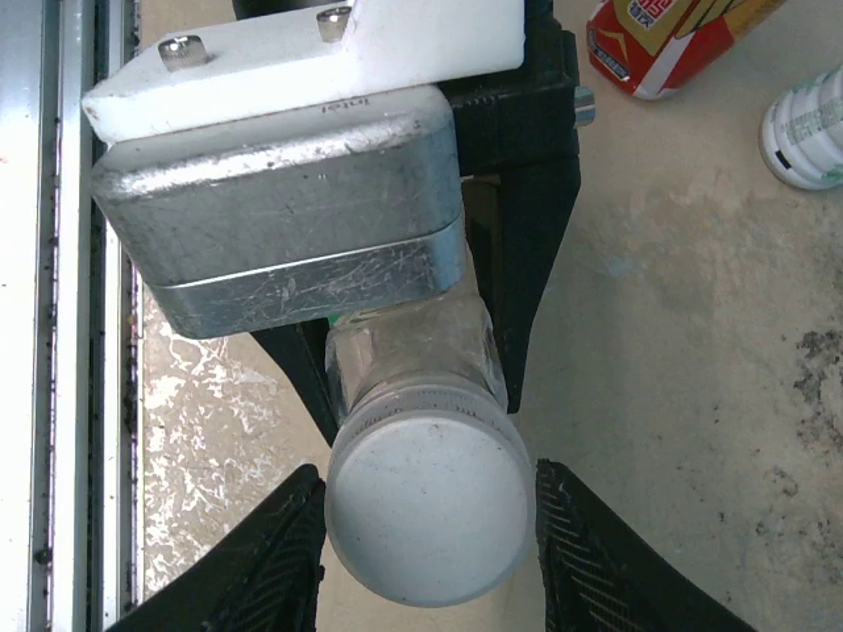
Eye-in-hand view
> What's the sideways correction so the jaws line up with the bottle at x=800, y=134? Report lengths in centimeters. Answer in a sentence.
Centering the tool tip on the bottle at x=800, y=134 calls for a sideways translation of 21.4 centimeters to the right.
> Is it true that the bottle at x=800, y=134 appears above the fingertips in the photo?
Yes.
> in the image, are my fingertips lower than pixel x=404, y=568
No.
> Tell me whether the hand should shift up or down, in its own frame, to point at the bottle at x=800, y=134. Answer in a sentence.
For pointing at the bottle at x=800, y=134, the required vertical shift in gripper coordinates is up.
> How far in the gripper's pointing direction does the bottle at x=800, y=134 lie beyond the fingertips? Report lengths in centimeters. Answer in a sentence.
Moving straight along its axis, the tool tip reaches the level of the bottle at x=800, y=134 after 24.3 centimeters.
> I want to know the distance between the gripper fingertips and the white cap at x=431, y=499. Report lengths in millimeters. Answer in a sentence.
The gap between the jaw tips and the white cap at x=431, y=499 is about 6 millimeters.
